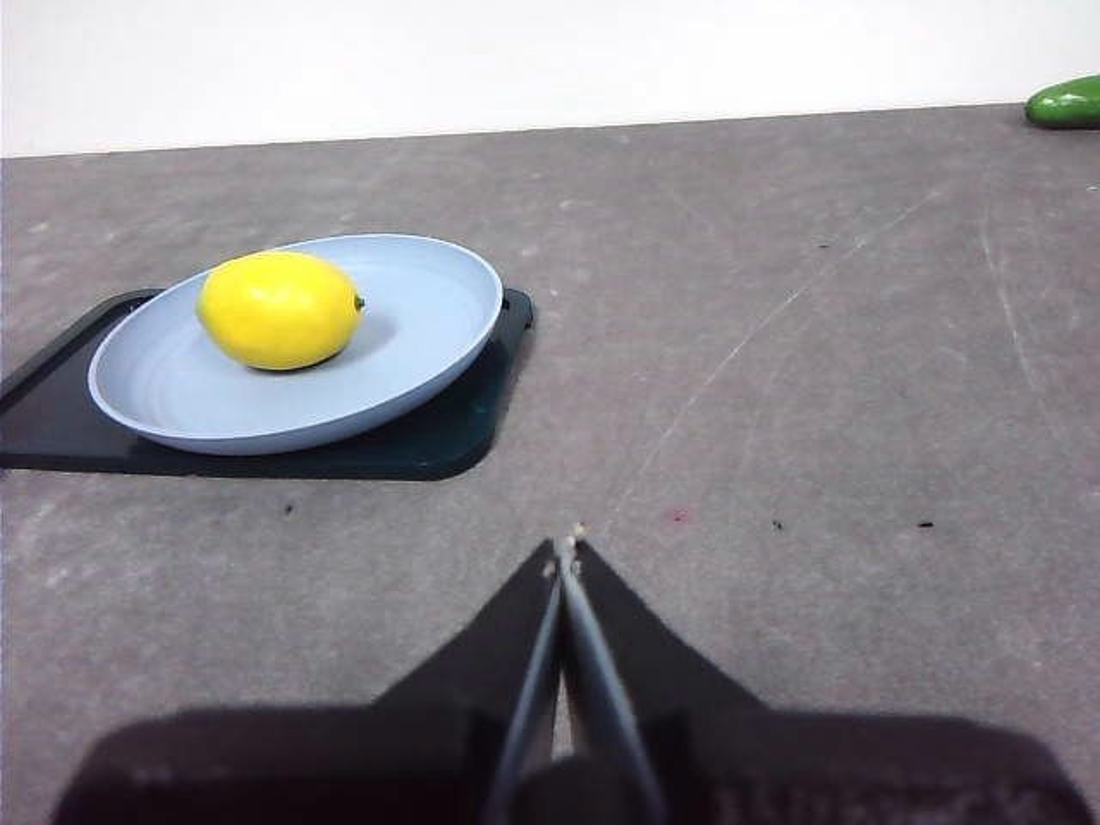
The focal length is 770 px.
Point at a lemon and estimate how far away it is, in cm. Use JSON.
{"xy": [281, 310], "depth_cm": 36.0}
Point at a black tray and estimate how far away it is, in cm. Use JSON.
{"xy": [55, 428], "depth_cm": 37.4}
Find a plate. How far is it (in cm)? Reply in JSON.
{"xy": [162, 378], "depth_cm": 38.7}
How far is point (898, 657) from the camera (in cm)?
24.2
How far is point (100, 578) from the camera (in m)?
0.30
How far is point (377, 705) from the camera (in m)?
0.08
